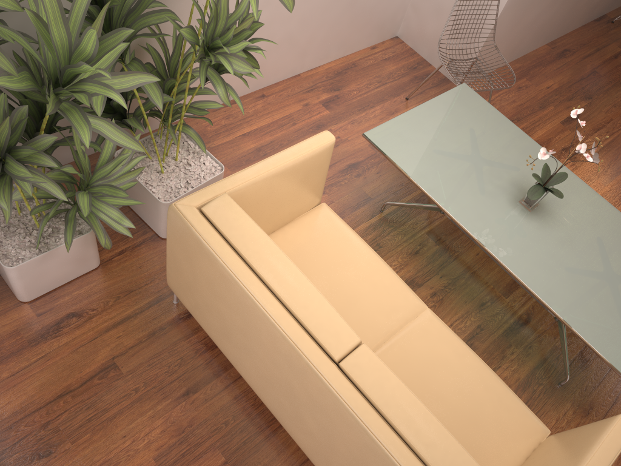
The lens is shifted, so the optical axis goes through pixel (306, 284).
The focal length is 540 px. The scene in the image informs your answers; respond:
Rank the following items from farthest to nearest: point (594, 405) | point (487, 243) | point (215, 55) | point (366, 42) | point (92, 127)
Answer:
point (366, 42), point (594, 405), point (487, 243), point (215, 55), point (92, 127)

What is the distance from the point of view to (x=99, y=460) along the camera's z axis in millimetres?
2271

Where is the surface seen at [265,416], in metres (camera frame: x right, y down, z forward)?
(-0.20, 0.62, 2.53)

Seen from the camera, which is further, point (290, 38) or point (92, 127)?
point (290, 38)

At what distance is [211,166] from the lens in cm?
288

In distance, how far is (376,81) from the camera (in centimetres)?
408

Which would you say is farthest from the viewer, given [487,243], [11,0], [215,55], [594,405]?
[594,405]

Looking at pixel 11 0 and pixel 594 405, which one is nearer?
pixel 11 0

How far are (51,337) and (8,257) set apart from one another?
0.41 m

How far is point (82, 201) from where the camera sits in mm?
2178

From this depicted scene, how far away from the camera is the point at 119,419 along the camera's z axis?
238 cm

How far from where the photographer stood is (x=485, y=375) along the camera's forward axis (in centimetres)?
240

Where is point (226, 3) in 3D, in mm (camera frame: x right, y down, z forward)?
(-275, -968, 1841)

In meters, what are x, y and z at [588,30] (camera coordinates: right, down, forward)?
(2.78, -2.51, 5.27)

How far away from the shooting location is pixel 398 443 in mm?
1755

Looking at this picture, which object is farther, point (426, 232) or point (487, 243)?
point (426, 232)

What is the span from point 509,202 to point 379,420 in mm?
1620

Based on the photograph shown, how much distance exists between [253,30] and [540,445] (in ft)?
7.13

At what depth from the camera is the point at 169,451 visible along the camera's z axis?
2351 mm

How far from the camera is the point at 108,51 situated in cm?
155

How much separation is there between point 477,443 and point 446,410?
18cm

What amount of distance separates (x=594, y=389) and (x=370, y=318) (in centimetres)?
152

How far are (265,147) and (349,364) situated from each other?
203cm
